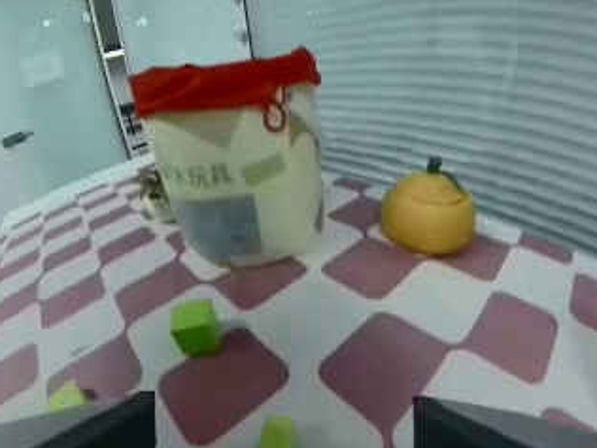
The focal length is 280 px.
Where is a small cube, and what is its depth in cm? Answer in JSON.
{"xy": [193, 327], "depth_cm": 19.9}
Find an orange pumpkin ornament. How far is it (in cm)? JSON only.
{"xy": [433, 212], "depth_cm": 24.7}
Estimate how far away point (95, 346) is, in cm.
22.9
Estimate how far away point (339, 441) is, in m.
0.149
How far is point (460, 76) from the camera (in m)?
0.332
